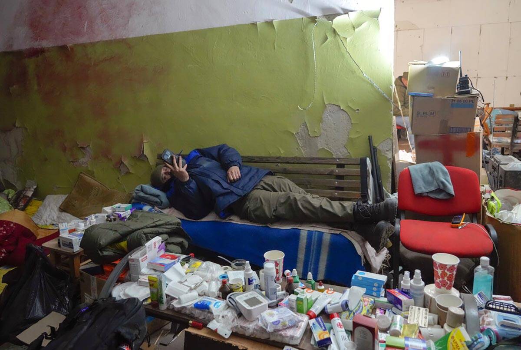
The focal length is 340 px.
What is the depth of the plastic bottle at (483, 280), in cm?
165.6
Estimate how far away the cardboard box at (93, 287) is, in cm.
207.0
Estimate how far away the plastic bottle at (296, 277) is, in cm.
160.7
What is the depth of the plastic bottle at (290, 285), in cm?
158.5
